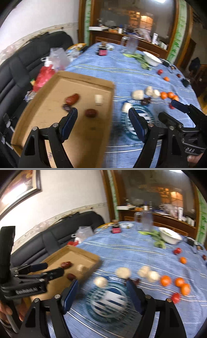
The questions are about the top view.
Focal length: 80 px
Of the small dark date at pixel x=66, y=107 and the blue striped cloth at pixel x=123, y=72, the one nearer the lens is the small dark date.
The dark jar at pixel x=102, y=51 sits 44.0 centimetres from the camera.
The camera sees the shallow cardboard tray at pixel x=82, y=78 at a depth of 26.4 centimetres.
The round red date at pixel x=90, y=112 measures 3.2 centimetres across.
